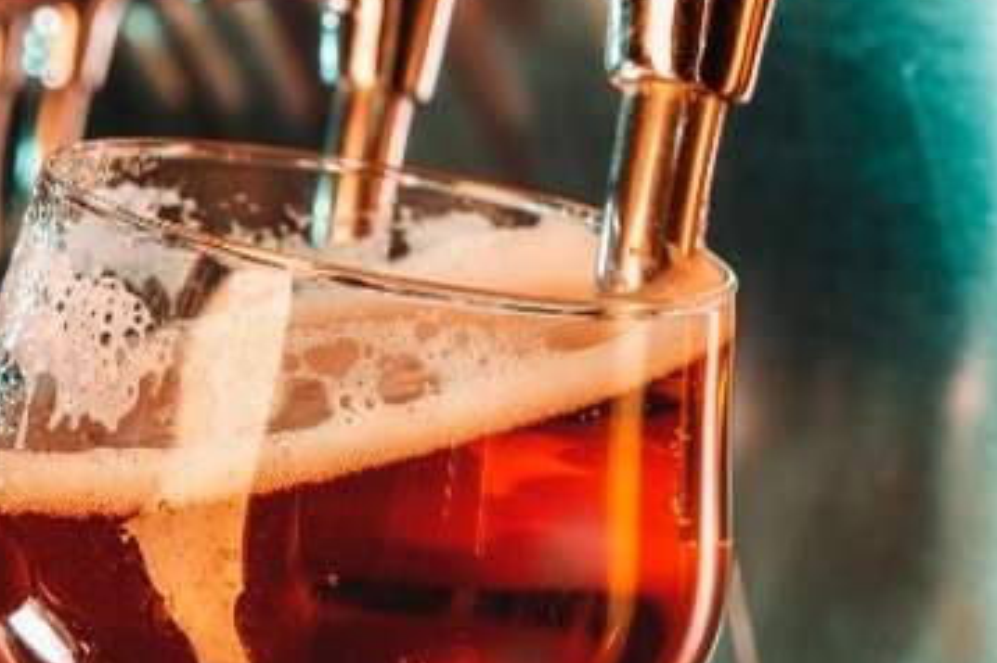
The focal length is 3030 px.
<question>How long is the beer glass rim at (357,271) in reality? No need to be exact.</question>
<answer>74 millimeters</answer>
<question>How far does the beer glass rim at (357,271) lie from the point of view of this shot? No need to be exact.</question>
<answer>311 millimeters</answer>
